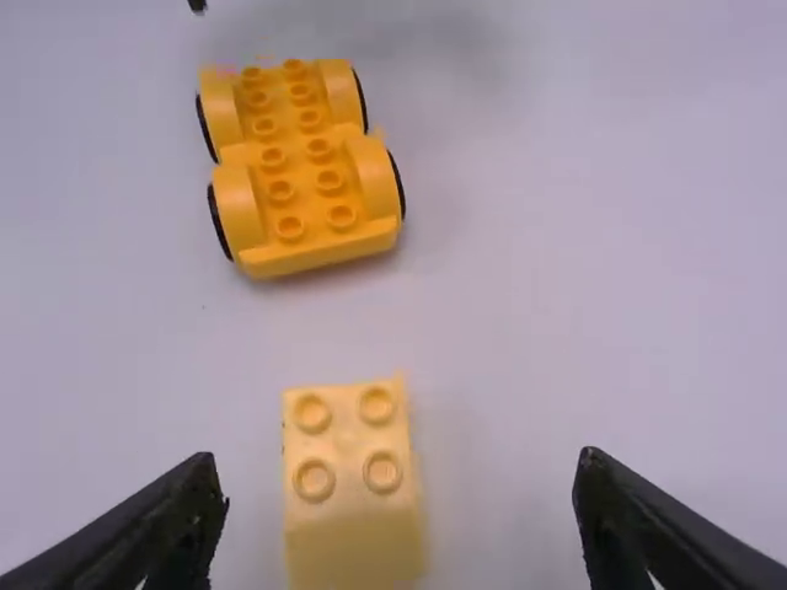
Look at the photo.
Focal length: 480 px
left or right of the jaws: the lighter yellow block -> left
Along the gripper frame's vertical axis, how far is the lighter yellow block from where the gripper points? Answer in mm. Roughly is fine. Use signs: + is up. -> -20
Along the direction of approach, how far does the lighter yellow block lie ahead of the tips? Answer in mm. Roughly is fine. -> 7
